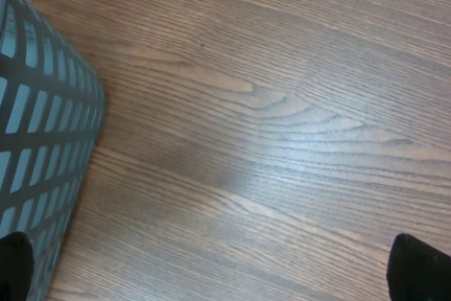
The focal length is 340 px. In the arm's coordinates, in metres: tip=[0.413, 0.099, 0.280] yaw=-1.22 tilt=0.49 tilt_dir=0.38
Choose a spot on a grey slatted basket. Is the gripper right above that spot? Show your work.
Grey slatted basket: at (18, 112)
Going straight down, the gripper lands at: (209, 172)
Offset right in the image ≈ -0.103 m
Offset up in the image ≈ 0.046 m
Image right, in the arm's axes = (cos(yaw), sin(yaw)) = (cos(-1.22), sin(-1.22)) = (0.344, -0.939)
Image up, in the arm's axes = (-sin(yaw), cos(yaw)) = (0.939, 0.344)
Move = offset right × image right + offset up × image up = -0.103 × (0.344, -0.939) + 0.046 × (0.939, 0.344) = (0.008, 0.113) m
Goal = tip + move = (0.413, 0.099) + (0.008, 0.113) = (0.421, 0.212) m
Length of the move = √(0.008² + 0.113²) = 0.113 m
Lined up (within 0.02 m)? 0.113 ≥ 0.02, so no
